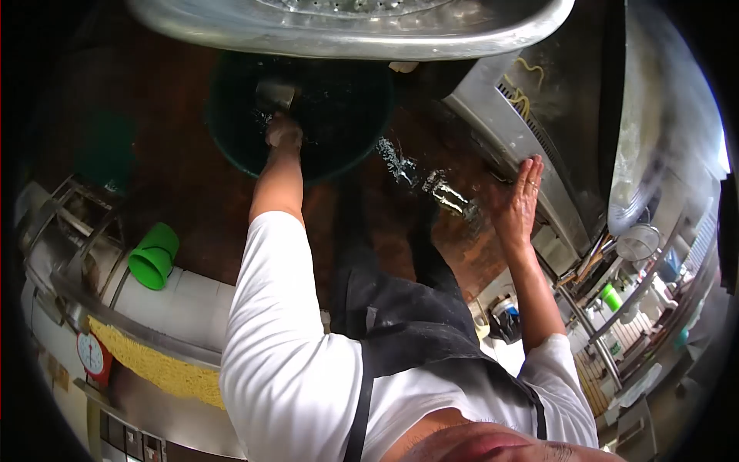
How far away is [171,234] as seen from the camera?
37.89 inches

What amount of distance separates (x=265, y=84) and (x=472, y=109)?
54.4 centimetres

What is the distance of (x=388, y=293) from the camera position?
619 mm

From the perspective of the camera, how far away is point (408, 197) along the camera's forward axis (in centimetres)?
150.7

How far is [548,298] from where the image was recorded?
1.108ft

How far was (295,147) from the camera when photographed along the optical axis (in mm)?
461

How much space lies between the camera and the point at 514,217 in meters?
0.376

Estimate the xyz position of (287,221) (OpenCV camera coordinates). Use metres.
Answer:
(-0.124, -0.018, 0.323)

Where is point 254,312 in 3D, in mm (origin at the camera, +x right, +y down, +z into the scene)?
(-115, 75, 197)

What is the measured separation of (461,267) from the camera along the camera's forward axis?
189.4cm

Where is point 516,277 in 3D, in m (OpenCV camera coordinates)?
(0.261, 0.080, 0.377)

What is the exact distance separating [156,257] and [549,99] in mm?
1603

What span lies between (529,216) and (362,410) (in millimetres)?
412

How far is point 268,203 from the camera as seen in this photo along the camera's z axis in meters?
0.340

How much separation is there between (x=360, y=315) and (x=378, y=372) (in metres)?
0.373

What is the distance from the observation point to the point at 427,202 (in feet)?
4.488

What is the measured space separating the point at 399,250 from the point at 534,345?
3.847ft
